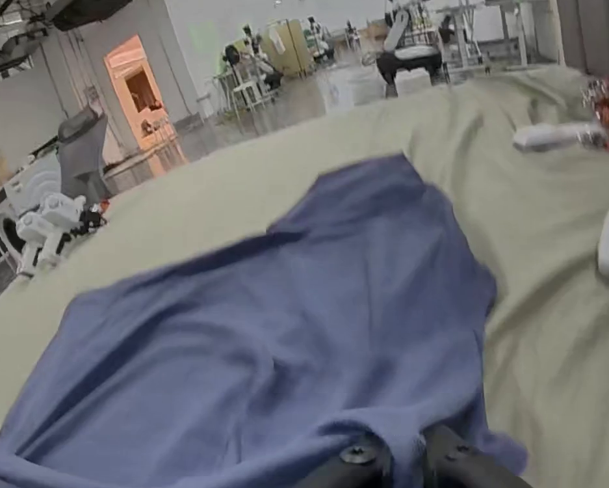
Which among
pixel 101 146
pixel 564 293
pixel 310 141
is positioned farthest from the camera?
pixel 101 146

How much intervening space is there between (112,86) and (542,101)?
27.014 ft

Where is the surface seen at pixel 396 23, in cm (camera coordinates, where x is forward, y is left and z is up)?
(354.9, -85.1, 244.0)

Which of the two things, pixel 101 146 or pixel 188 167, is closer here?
pixel 188 167

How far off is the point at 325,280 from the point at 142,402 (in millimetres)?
229

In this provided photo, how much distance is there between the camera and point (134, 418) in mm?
326

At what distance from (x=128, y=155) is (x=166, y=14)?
2.86 meters

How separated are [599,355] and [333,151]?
629mm

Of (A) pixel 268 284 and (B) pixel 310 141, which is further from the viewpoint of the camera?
(B) pixel 310 141

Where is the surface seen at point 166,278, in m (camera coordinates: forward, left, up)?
(0.535, 0.207, -0.048)

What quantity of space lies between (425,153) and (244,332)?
400 millimetres

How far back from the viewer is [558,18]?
0.74 meters

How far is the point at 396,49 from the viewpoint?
3.67 metres

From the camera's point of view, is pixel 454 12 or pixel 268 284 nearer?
pixel 268 284

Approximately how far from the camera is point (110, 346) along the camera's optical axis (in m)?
0.42

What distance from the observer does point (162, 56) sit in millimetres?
6515

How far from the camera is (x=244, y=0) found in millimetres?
6436

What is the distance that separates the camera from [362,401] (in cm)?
23.4

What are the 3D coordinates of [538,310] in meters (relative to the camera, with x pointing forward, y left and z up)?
(0.240, -0.177, -0.050)

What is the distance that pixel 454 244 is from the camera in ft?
1.02

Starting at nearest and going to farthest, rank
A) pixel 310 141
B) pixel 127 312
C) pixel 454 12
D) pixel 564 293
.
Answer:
pixel 564 293
pixel 127 312
pixel 310 141
pixel 454 12

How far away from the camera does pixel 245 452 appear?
24.4 centimetres

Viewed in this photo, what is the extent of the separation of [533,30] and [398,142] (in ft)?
13.15
